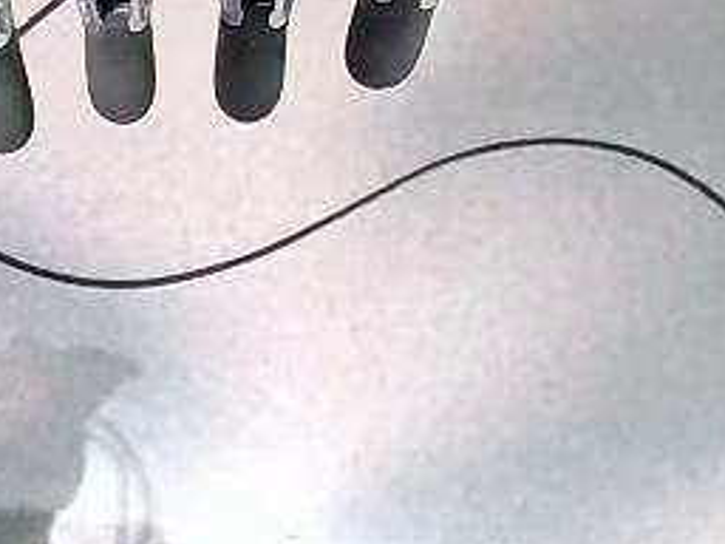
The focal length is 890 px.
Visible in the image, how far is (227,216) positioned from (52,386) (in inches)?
5.78

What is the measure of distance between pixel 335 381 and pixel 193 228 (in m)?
0.123

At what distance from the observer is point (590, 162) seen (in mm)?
614

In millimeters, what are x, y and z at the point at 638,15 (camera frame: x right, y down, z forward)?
(178, -172, 663)

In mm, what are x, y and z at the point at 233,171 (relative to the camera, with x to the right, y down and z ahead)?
(-79, -63, 544)

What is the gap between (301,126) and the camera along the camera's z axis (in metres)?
0.565

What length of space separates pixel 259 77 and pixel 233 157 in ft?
1.234

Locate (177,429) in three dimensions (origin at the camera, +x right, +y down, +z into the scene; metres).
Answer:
(-0.103, 0.088, 0.487)

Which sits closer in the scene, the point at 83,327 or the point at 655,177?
the point at 83,327

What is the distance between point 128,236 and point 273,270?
3.48 inches

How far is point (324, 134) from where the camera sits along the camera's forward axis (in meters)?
0.568

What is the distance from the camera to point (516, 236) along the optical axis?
1.914 feet

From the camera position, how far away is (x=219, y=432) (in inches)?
19.44

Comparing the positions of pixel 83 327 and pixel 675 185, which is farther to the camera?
pixel 675 185

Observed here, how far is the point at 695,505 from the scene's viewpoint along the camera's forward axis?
564 millimetres

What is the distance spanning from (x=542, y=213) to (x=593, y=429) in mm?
134

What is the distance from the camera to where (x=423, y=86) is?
1.960 ft

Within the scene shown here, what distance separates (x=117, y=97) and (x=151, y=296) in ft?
1.158

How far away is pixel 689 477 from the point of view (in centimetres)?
56.8

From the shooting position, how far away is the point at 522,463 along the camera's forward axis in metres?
0.539
